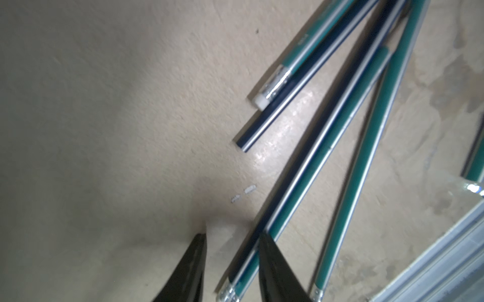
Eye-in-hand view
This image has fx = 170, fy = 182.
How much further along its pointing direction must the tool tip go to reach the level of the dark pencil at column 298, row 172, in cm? 1.2 centimeters
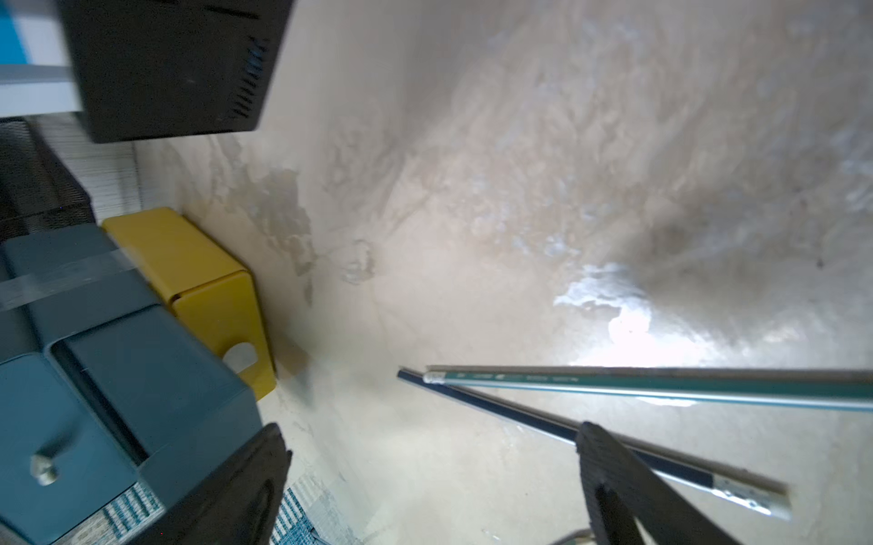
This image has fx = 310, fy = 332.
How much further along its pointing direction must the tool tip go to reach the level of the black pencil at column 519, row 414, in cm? 5.5 centimeters
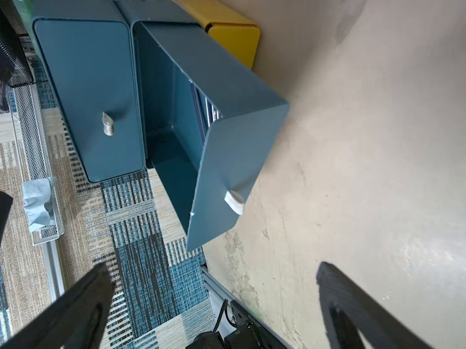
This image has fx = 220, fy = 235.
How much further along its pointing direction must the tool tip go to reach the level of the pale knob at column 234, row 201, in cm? 9.1 centimeters
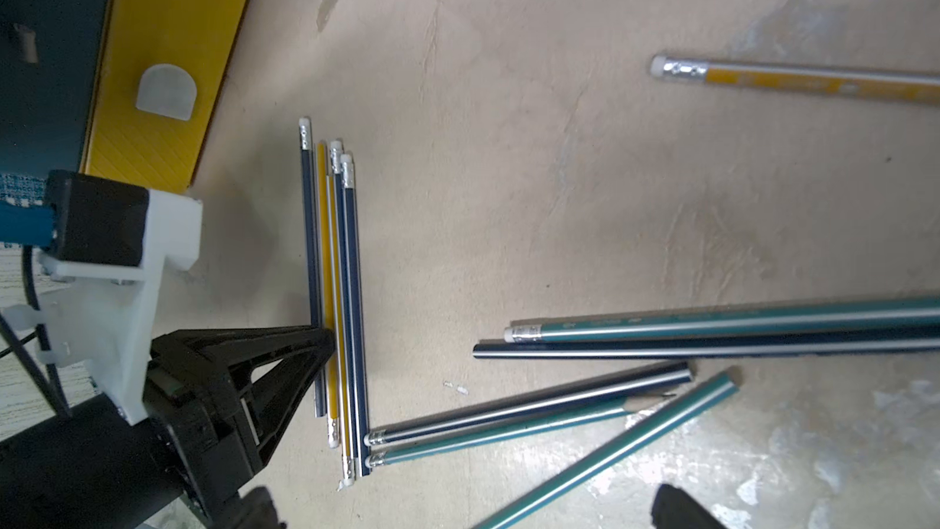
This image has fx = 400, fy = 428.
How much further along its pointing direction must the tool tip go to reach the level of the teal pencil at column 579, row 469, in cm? 6.4 centimeters
